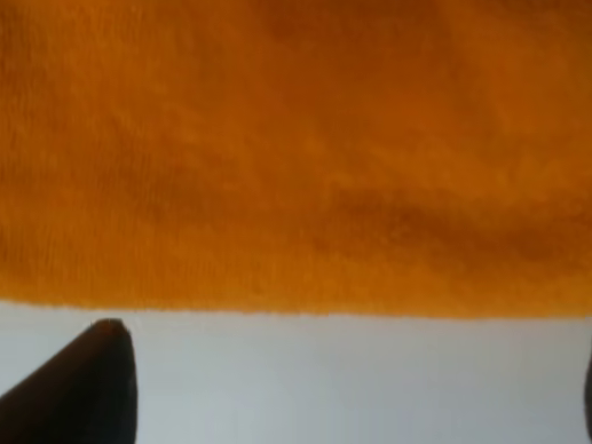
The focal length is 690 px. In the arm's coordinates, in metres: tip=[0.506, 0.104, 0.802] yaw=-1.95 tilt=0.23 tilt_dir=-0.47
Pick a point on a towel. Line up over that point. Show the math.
Towel: at (329, 102)
Where the gripper would land: (343, 257)
Offset right in the picture ≈ -0.003 m
Offset up in the picture ≈ 0.039 m
Picture right, in the arm's axes = (cos(yaw), sin(yaw)) = (cos(-1.95), sin(-1.95)) = (-0.370, -0.929)
Picture up, in the arm's axes = (-sin(yaw), cos(yaw)) = (0.929, -0.370)
Move = offset right * picture right + offset up * picture up = -0.003 * (-0.370, -0.929) + 0.039 * (0.929, -0.370) = (0.037, -0.012) m
Target = tip + move = (0.506, 0.104) + (0.037, -0.012) = (0.543, 0.092) m
Distance to move = sqrt(0.037^2 + (-0.012)^2) = 0.039 m
Lined up to begin with (within 0.02 m)? 0.039 >= 0.02, so no
